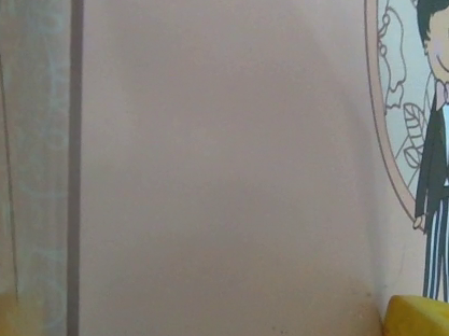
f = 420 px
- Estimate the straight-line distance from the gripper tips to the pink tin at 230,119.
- 48mm away.
